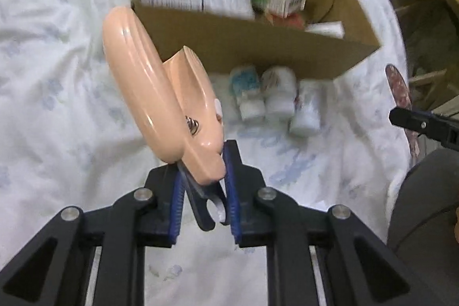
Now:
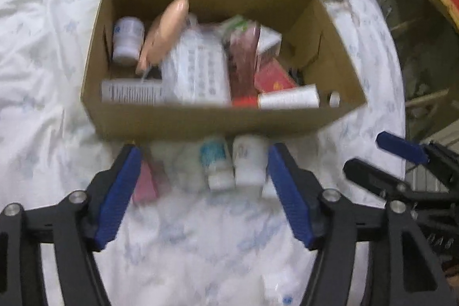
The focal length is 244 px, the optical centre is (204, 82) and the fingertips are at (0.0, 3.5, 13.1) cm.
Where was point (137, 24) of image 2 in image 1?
out of view
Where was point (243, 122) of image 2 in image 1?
[277, 48]
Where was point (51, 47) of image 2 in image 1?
out of view
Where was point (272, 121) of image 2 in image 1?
[300, 53]
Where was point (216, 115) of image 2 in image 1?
[251, 34]
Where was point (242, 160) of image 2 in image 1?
[273, 89]
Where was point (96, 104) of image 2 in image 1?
[139, 7]
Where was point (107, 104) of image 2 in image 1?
[149, 9]
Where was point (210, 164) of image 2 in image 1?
[242, 93]
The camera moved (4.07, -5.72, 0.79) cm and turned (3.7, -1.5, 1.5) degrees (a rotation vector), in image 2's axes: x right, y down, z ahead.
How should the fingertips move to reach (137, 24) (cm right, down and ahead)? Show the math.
Same point in image 1: out of view, so can't triangulate
Depth: about 28.6 cm
Right of the camera: about -8.3 cm
Down from the camera: about -7.2 cm
From the fingertips = (right, down, depth) - fingertips = (-8.3, -7.2, 28.6) - (0.0, 3.5, 13.1) = (-8.3, -10.7, 15.5) cm
Between the fingers? no
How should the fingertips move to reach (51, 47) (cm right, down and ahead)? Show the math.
Same point in image 1: out of view, so can't triangulate
Depth: about 26.5 cm
Right of the camera: about -19.7 cm
Down from the camera: about -4.6 cm
From the fingertips = (right, down, depth) - fingertips = (-19.7, -4.6, 26.5) - (0.0, 3.5, 13.1) = (-19.7, -8.1, 13.4) cm
Between the fingers? no
